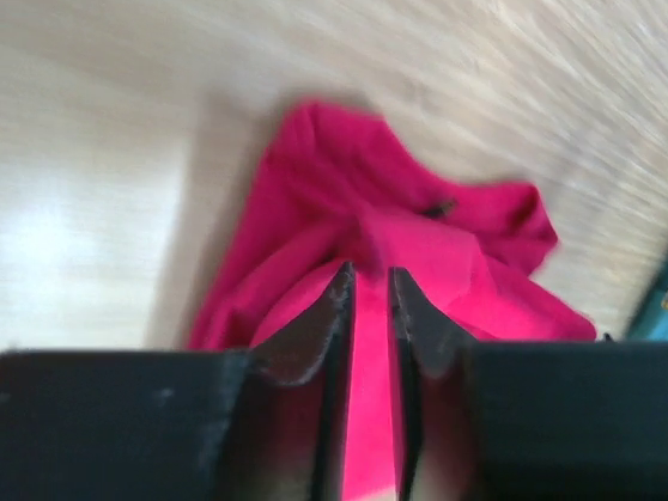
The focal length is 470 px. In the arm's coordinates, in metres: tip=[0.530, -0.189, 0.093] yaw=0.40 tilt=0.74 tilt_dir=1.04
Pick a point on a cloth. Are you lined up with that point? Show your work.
Cloth: at (339, 195)
Where the gripper would land if lowered vertically: (275, 198)
Offset right in the picture ≈ 0.028 m
Offset up in the picture ≈ -0.003 m
Picture right, in the arm's axes = (cos(yaw), sin(yaw)) = (cos(0.40), sin(0.40)) = (0.921, 0.389)
Picture up, in the arm's axes = (-sin(yaw), cos(yaw)) = (-0.389, 0.921)
Move = offset right · picture right + offset up · picture up = 0.028 · (0.921, 0.389) + (-0.003) · (-0.389, 0.921) = (0.027, 0.008) m
New position = tip + move = (0.530, -0.189) + (0.027, 0.008) = (0.557, -0.181) m
Distance to move = √(0.027² + 0.008²) = 0.028 m
Lined up (within 0.02 m)? 0.028 ≥ 0.02, so no
